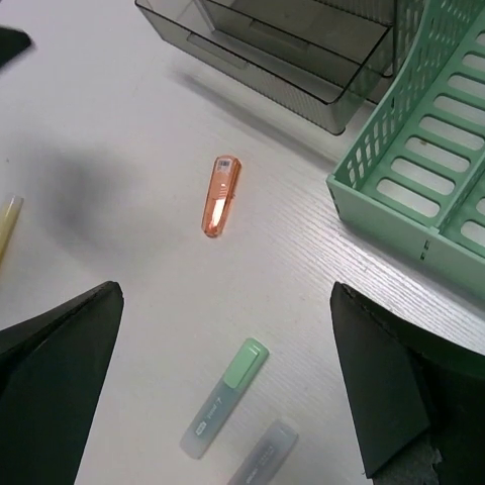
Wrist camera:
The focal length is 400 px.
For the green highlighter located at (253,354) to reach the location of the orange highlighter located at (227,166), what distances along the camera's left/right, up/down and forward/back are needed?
2.5 centimetres left, then 17.9 centimetres up, then 5.7 centimetres forward
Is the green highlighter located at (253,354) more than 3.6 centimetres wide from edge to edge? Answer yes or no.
No
